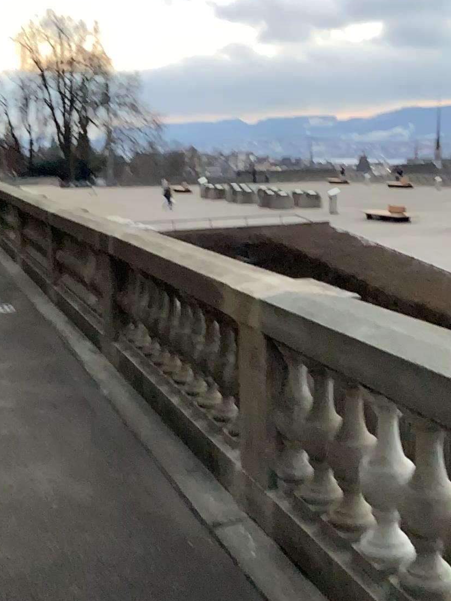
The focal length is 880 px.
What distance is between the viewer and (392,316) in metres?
3.19

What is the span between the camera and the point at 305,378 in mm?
3688

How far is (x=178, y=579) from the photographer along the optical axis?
11.6ft

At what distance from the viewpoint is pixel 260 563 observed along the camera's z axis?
3649mm

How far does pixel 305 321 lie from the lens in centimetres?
335

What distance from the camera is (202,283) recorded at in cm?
451

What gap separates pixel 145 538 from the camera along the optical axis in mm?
3892

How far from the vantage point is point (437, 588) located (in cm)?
276

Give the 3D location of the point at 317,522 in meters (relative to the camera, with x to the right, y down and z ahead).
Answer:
(0.37, 0.89, 3.53)

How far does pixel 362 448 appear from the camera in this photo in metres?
3.21

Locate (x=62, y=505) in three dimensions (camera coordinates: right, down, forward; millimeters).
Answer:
(-786, 993, 4240)

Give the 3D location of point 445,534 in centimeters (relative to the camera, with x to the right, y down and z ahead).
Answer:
(68, 73, 273)
